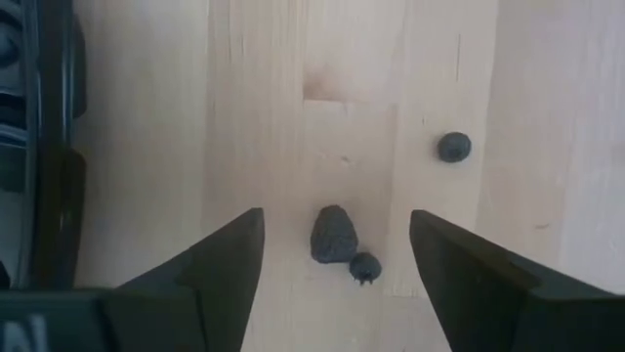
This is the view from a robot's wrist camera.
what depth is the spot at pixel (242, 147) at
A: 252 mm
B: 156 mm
B
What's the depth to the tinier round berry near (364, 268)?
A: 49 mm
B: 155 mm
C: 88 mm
B
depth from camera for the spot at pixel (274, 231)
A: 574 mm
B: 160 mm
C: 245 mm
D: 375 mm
B
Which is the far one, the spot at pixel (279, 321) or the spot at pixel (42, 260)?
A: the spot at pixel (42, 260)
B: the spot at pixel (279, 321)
B
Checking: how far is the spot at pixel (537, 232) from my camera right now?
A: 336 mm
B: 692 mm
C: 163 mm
C
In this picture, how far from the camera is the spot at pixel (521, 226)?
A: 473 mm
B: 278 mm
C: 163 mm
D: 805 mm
C
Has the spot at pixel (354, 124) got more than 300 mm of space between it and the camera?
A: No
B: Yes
A
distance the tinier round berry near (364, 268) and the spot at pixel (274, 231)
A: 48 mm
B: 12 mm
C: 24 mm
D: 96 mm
A
